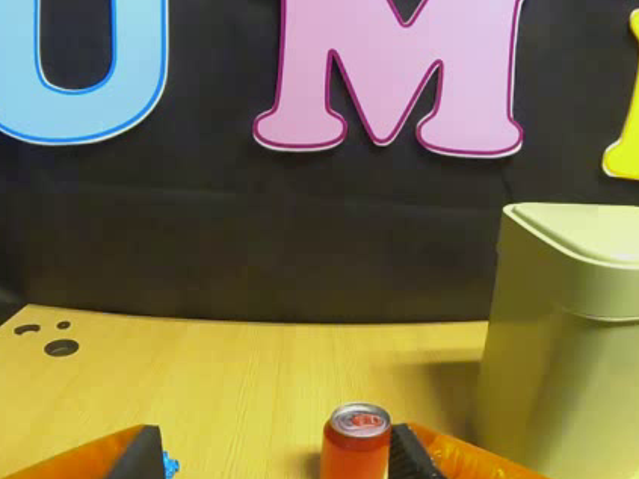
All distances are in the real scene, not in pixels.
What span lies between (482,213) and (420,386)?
0.281 meters

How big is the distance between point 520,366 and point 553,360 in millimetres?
64

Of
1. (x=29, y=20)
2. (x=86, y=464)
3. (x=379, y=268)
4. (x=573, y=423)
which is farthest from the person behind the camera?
(x=379, y=268)

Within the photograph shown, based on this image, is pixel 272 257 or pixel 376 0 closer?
pixel 376 0

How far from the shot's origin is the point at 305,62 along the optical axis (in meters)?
0.567

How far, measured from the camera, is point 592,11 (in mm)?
524

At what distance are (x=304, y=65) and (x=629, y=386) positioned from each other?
1.740ft

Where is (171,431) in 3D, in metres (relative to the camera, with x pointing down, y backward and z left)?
(0.251, -0.494, 0.163)

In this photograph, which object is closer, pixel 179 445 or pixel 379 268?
pixel 179 445

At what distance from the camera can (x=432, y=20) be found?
54.3 cm

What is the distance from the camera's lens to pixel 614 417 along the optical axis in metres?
0.336

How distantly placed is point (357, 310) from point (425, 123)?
0.338 m

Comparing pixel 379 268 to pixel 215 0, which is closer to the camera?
pixel 215 0

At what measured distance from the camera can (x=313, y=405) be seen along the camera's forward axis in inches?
22.29

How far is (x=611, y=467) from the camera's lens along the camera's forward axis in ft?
1.225

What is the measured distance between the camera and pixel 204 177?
63.1 cm

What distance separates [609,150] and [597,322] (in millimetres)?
440

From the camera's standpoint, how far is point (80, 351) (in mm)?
632

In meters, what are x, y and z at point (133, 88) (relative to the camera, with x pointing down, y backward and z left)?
(-0.219, -0.557, 0.235)

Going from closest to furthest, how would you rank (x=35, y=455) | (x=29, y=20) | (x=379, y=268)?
1. (x=35, y=455)
2. (x=29, y=20)
3. (x=379, y=268)

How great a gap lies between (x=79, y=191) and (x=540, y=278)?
0.593 meters

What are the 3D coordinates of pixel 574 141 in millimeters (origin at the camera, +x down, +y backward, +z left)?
(-151, -606, -365)

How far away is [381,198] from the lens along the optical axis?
2.138 feet
